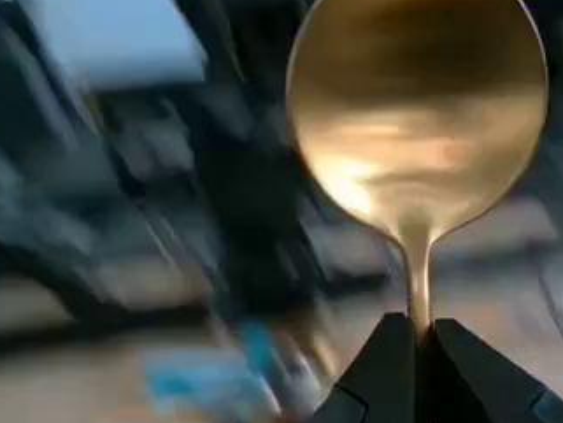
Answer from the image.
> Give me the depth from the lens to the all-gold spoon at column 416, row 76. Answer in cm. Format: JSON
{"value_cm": 11.2}
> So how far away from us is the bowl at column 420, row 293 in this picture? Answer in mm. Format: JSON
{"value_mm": 101}
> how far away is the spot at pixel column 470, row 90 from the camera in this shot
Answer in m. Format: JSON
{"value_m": 0.110}
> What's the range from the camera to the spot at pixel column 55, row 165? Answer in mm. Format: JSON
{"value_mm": 1095}
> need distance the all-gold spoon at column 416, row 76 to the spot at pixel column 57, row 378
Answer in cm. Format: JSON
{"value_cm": 53.5}
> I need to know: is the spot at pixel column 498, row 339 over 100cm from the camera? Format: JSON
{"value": false}
